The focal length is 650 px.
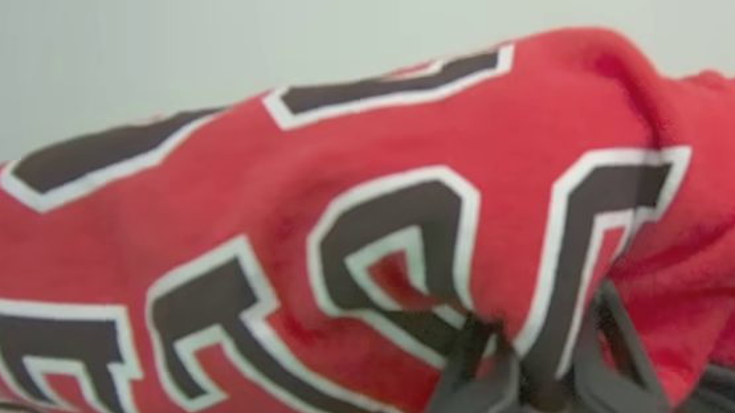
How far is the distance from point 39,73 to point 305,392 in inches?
20.49

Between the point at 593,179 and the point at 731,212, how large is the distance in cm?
2.7

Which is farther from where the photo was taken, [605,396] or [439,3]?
[439,3]

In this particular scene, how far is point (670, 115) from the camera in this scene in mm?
87

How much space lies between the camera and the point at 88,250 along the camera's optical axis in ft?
0.364

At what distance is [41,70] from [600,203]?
0.551m

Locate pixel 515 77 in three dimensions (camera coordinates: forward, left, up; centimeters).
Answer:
(9.2, -2.1, 1.9)

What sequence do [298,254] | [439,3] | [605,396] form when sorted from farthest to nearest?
[439,3], [298,254], [605,396]

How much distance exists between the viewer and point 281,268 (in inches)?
3.81

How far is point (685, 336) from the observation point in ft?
0.314

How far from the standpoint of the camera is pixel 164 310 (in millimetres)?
105

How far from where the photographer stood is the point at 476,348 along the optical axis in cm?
8.8

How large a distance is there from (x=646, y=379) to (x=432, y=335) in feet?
0.110

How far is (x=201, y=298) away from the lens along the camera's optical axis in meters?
0.101

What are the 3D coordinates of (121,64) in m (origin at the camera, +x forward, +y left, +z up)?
(0.568, 0.186, 0.110)

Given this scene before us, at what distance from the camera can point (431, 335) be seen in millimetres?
98

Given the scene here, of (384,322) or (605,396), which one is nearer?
(605,396)

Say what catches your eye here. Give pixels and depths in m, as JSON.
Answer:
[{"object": "lettering", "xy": [424, 253], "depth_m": 0.088}]
